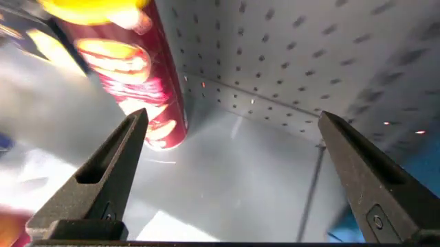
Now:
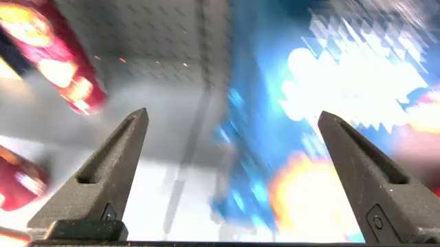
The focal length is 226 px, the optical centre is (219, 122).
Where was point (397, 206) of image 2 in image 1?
on the gripper
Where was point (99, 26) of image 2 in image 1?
[201, 44]
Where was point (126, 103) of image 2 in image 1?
[210, 144]
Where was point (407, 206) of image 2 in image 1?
on the gripper
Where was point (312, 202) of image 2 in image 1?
out of view
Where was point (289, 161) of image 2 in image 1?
out of view
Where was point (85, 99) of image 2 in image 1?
[163, 137]
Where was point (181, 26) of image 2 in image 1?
[330, 77]
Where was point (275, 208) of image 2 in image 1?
out of view
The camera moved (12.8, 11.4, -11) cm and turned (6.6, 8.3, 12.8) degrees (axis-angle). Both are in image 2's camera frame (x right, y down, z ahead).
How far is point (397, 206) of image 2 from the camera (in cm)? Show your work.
Same point in image 1: it moves with the camera, so can't triangulate
Estimated depth: about 6.7 cm
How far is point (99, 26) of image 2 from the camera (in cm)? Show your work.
Same point in image 1: (201, 44)
Lens distortion: small
Corrected for the turn = (201, 44) rotated by (-6.6, -8.3, -12.8) degrees = (155, 80)
Shift in x = 155 - 99 = 56 px
Pixels from centre = 155 - 219 = -64 px
Depth = (focal length * move right - pixels from centre * move ahead) / shift = (226 * 12.8 - (-64) * (-11)) / 56 = (2892.8 - 704) / 56 = 2188.8 / 56 = 39.1 cm
